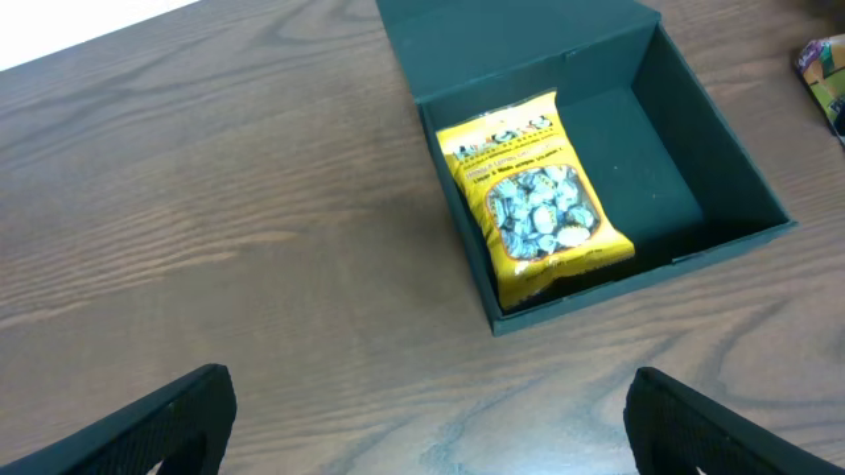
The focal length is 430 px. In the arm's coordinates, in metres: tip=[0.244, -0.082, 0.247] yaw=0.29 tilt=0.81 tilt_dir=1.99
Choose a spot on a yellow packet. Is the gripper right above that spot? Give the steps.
Yellow packet: at (552, 238)
Going straight down, the gripper lands at: (469, 393)
Offset right in the picture ~ 0.070 m
Offset up in the picture ~ 0.115 m
Picture right, in the arm's axes = (cos(yaw), sin(yaw)) = (cos(0.29), sin(0.29)) = (0.958, 0.286)
Picture up, in the arm's axes = (-sin(yaw), cos(yaw)) = (-0.286, 0.958)
Move = offset right * picture right + offset up * picture up = 0.070 * (0.958, 0.286) + 0.115 * (-0.286, 0.958) = (0.034, 0.130) m
Goal = tip + move = (0.244, -0.082) + (0.034, 0.130) = (0.278, 0.048) m
Distance to move = sqrt(0.034**2 + 0.130**2) = 0.134 m
Lined up (within 0.02 m)? 0.134 >= 0.02, so no
